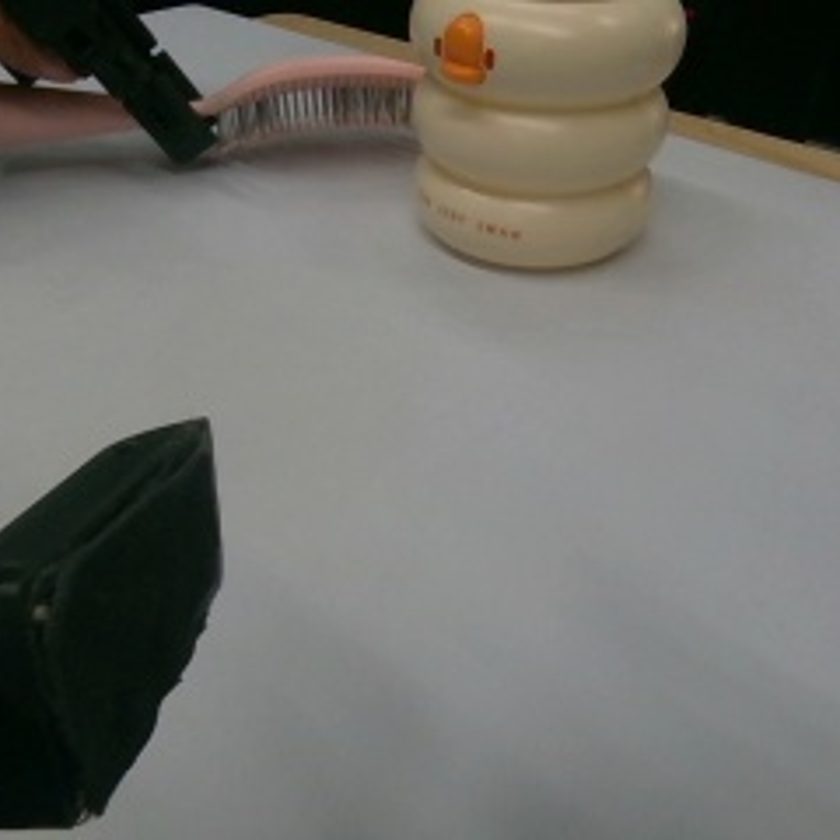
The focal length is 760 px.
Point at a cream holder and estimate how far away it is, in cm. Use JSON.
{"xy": [540, 103], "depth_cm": 26.2}
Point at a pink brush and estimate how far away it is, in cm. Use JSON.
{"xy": [348, 92], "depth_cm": 36.8}
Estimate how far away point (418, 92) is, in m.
0.294
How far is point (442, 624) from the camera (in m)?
0.183
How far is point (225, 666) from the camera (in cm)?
17.3
